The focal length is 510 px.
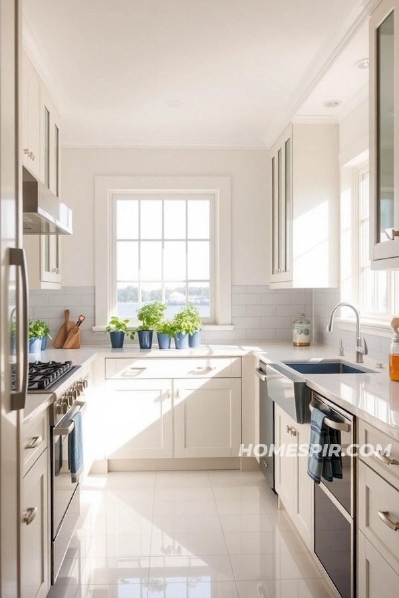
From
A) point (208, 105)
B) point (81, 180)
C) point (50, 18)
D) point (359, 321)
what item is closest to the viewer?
point (50, 18)

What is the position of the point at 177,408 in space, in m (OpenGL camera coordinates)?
(-0.17, -0.81, -3.79)

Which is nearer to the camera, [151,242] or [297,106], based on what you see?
[297,106]

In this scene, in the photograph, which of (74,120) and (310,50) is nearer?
(310,50)

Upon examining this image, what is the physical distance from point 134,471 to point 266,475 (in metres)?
1.05

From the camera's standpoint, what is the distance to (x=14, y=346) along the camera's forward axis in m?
1.38

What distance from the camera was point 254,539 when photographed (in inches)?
109

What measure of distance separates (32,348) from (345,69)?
2771 mm

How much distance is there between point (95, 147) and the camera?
4.31 meters

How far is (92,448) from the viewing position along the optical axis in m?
3.64

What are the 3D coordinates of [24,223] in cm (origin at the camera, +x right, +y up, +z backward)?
(-90, 39, -262)

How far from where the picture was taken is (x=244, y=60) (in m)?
2.90

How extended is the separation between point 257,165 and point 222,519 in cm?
286

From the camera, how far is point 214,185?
4.38 m

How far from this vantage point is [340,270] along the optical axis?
3.66 m

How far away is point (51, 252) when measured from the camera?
3.58m

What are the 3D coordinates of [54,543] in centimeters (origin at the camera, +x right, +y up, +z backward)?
(-62, -104, -217)

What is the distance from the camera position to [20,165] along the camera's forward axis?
1.49 metres

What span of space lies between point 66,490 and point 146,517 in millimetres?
782

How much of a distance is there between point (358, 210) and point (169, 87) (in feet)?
5.03

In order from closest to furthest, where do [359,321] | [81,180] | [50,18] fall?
[50,18] → [359,321] → [81,180]

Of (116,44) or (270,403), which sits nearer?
(116,44)

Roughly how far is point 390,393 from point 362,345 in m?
0.93
